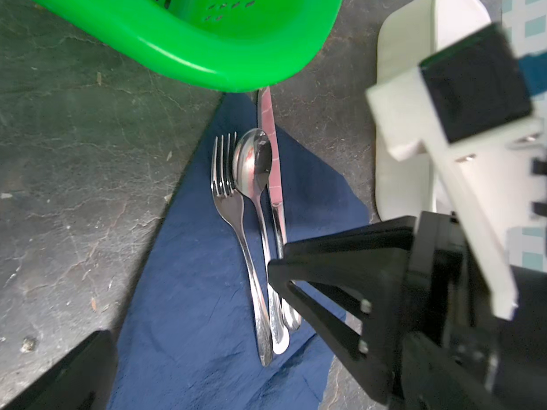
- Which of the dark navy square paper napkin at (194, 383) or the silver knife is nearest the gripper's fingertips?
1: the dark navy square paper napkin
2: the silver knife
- 1
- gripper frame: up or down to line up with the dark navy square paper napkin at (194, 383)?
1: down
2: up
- 1
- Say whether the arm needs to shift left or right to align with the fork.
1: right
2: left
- 2
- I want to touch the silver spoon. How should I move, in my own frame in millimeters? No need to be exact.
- Left: 0mm, up: 13mm, forward: 126mm
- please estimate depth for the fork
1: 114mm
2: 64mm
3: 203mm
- 3
